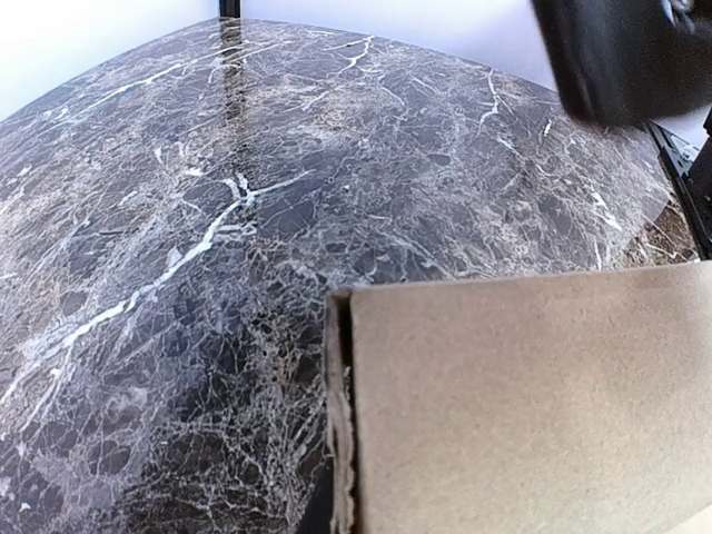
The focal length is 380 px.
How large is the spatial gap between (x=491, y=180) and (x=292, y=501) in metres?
0.23

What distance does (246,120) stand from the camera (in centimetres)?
27.8

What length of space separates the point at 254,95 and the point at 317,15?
0.34 m

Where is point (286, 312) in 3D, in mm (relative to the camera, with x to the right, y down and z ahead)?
(-27, 19, 167)

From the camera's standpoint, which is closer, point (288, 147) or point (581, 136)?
point (288, 147)

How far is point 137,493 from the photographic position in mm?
108

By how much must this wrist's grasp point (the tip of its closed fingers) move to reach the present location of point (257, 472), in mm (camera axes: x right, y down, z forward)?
(-34, 19, 28)

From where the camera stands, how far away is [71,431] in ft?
0.39

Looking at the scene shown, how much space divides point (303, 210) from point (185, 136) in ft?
0.42

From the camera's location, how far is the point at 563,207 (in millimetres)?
239

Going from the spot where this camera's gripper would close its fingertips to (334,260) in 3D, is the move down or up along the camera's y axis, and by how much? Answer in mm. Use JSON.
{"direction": "up", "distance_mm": 58}

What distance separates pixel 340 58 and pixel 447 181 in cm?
24.9

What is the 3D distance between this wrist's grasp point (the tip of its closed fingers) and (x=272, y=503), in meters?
0.04

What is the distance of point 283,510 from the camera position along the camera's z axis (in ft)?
0.37

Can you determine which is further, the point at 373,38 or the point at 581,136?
the point at 373,38

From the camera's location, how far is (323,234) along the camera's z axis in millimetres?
201

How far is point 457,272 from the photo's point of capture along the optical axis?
19.1 cm

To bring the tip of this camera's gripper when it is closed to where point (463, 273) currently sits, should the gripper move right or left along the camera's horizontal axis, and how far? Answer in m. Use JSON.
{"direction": "right", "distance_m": 0.058}

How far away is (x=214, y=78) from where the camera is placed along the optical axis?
33.6 cm

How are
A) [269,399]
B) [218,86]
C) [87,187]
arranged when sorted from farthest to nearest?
[218,86] > [87,187] > [269,399]

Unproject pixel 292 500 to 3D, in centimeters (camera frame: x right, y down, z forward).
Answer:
(-1.9, 8.0, 11.6)

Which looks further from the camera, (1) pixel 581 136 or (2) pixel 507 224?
(1) pixel 581 136

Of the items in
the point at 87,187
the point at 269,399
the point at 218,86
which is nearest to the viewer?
the point at 269,399

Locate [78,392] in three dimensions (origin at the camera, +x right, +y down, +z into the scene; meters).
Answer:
(-0.114, 0.053, 0.129)

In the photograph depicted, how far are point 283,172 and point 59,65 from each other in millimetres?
418

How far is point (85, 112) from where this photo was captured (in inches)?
11.44

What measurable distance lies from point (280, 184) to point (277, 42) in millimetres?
313
